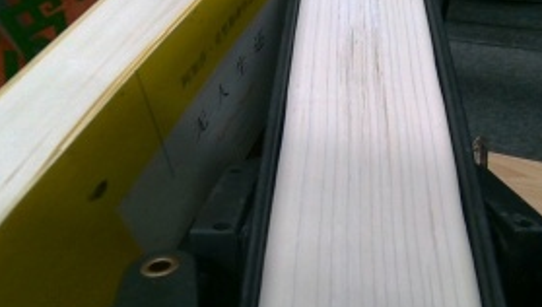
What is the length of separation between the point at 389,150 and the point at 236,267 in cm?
3.9

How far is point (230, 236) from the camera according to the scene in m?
0.07

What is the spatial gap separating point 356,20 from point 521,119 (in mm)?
1293

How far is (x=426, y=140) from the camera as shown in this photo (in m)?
0.09

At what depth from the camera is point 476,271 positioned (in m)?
0.07

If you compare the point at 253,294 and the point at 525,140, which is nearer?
the point at 253,294

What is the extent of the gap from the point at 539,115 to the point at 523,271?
1.37 metres

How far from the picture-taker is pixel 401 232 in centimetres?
7.5

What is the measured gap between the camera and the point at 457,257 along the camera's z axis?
71mm

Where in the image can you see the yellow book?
(82, 160)

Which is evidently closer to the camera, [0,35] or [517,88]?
[0,35]

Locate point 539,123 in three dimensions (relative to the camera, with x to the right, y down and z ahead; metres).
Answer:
(0.797, -0.091, 1.177)

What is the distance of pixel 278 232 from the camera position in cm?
7.8

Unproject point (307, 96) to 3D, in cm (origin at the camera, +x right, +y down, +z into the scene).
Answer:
(0.9, -1.3, 9.7)

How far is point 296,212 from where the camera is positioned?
0.08 meters

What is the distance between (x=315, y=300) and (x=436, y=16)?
88 mm

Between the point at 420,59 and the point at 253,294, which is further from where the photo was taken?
the point at 420,59

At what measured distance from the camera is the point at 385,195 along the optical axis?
8.0 centimetres
